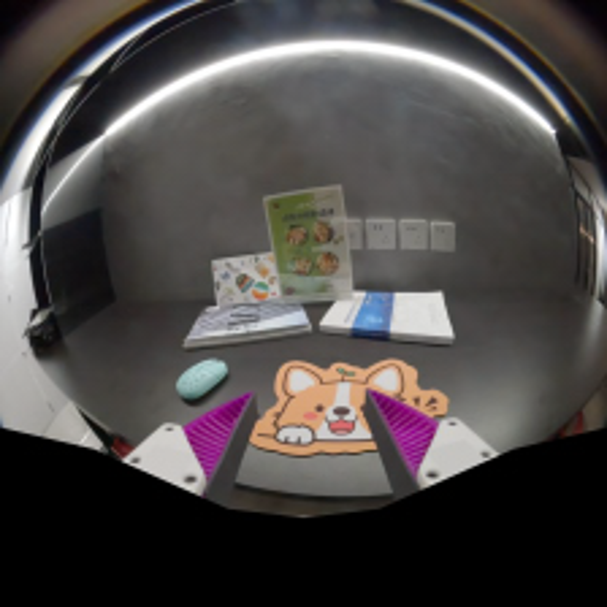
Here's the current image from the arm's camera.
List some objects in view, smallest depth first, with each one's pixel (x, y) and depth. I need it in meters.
- corgi shaped mat: [315, 410]; 0.309 m
- teal computer mouse: [204, 375]; 0.357 m
- white book: [421, 318]; 0.498 m
- white book: [215, 326]; 0.573 m
- green menu sign: [307, 228]; 0.608 m
- white wall socket: [443, 234]; 0.615 m
- white wall socket: [413, 234]; 0.635 m
- white wall socket: [380, 234]; 0.651 m
- white wall socket: [353, 226]; 0.658 m
- white patterned card: [250, 277]; 0.722 m

